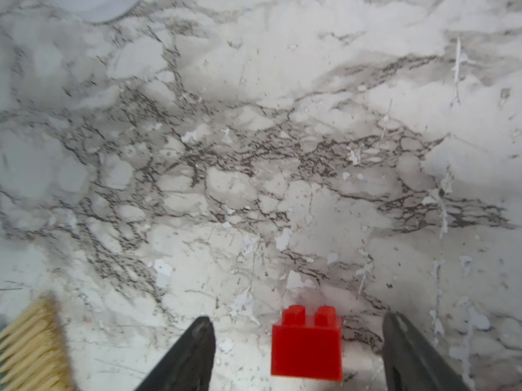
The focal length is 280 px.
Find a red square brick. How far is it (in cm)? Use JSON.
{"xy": [308, 345], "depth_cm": 12.6}
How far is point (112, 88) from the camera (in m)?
0.234
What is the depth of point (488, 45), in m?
0.181
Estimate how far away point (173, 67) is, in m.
0.227
